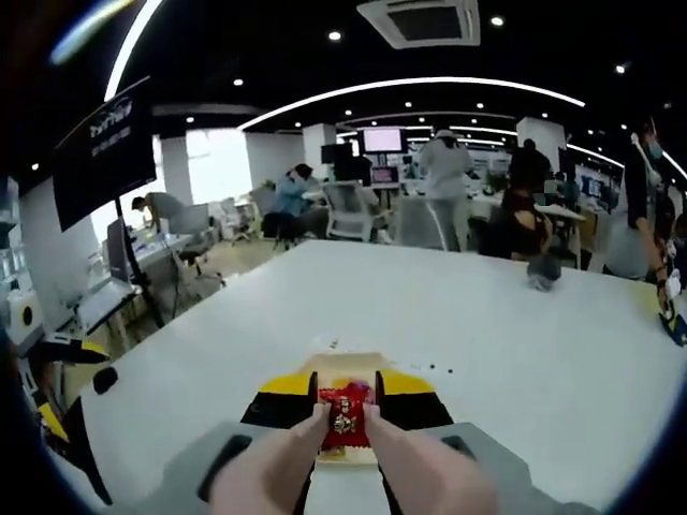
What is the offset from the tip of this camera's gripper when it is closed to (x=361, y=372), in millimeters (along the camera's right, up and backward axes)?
(12, -127, -228)

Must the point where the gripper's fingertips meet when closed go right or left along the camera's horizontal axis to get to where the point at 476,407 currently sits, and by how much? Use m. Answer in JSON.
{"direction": "right", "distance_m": 0.187}

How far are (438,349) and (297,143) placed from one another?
7180mm

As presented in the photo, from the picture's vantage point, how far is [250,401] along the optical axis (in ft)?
1.01

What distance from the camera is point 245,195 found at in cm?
464.9

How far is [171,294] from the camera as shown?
6.608 ft

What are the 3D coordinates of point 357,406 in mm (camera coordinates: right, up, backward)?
(5, -69, -96)

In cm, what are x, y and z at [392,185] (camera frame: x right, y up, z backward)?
(55.4, 98.9, -263.9)

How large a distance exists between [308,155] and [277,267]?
19.572ft

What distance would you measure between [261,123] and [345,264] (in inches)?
232.91

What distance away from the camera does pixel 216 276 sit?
260.7 cm

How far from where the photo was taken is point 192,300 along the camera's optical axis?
1.99 metres

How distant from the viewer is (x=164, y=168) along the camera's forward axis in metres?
3.15

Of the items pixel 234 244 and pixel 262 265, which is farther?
pixel 234 244

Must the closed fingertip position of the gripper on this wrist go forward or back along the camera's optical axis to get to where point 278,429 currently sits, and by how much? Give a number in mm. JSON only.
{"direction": "back", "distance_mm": 74}

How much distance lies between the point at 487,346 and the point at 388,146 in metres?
2.61

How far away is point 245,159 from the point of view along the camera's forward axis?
4.84m

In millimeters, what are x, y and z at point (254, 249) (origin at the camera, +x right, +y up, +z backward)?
(-1556, 269, -3612)

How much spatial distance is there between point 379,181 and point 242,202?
115.08 inches

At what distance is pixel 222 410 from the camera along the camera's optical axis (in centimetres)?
28.3

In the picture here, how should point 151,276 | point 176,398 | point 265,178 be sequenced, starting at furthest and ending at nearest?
point 265,178 > point 151,276 > point 176,398

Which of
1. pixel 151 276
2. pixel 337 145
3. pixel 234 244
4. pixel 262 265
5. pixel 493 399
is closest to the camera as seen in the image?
pixel 493 399

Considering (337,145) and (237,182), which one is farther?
(237,182)

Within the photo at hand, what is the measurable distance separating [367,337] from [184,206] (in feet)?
10.71

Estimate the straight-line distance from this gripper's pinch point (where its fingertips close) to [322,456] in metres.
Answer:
0.21

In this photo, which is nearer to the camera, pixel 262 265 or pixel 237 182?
pixel 262 265

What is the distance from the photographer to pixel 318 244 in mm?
1057
